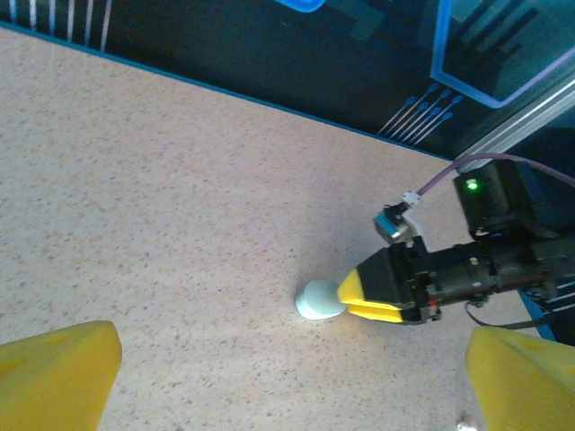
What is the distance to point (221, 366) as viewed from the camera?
0.320 metres

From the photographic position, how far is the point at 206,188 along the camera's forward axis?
0.415 m

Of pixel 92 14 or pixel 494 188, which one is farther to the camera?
pixel 92 14

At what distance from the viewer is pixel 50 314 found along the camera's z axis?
0.901 ft

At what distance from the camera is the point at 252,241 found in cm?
40.9

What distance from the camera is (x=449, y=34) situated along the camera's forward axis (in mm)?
540

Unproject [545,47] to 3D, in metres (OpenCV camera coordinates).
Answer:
(0.442, -0.287, 0.593)

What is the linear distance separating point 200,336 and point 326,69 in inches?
17.28

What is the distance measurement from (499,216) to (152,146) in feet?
1.246

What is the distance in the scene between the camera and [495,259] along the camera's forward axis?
336mm

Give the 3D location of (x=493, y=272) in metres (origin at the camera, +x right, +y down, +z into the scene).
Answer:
(0.201, 0.056, 0.337)

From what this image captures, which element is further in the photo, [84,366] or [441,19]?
[441,19]

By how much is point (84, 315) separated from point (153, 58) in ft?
1.187

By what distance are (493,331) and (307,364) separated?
309 mm

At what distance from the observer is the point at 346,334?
16.13 inches

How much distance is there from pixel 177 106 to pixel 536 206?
0.425 metres

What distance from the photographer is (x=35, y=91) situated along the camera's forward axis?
0.367m

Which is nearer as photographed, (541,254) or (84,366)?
(84,366)

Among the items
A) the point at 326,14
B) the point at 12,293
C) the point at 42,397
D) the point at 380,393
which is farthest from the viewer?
the point at 326,14

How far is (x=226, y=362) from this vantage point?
1.067 ft

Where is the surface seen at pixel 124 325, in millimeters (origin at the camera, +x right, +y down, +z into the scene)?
(-139, 95, 297)

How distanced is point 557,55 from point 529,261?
0.501m

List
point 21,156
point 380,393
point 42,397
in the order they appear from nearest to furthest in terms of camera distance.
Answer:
point 42,397 → point 21,156 → point 380,393
